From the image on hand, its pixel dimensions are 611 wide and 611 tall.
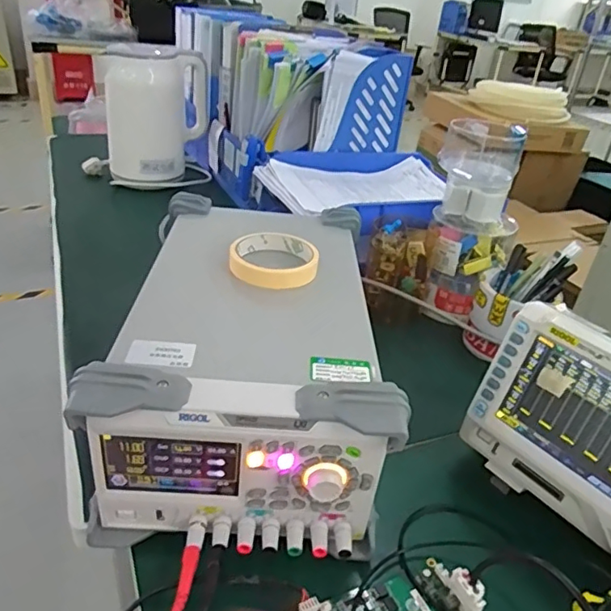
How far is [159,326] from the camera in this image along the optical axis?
507mm

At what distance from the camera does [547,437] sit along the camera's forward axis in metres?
0.46

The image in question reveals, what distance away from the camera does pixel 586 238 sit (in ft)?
7.38

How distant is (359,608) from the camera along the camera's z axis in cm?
40.4

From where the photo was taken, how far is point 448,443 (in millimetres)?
584

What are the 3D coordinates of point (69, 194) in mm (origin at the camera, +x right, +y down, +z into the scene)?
(-517, -243, 1178)

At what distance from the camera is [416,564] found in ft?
1.45

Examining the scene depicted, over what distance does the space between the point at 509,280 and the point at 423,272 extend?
0.12 meters

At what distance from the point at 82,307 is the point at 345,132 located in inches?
28.78

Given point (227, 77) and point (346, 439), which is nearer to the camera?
point (346, 439)

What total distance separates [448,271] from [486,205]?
0.329ft

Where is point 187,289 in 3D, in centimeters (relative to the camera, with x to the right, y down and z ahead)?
(-11.3, -1.5, 52.0)

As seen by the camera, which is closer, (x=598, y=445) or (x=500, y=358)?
(x=598, y=445)

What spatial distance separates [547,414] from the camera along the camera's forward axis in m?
0.46

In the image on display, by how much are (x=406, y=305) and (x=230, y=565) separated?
17.24 inches

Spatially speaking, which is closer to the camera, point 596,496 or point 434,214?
point 596,496

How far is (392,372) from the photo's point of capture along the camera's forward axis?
2.526ft

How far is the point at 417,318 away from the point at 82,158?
0.98 meters

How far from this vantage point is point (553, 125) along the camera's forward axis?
249.2 centimetres

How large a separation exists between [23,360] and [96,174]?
1124 mm

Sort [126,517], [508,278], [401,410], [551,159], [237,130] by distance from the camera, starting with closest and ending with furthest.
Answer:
[401,410], [126,517], [508,278], [237,130], [551,159]

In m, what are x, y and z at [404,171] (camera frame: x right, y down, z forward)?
(0.184, -0.249, 1.001)

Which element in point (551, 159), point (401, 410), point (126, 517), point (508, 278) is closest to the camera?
point (401, 410)
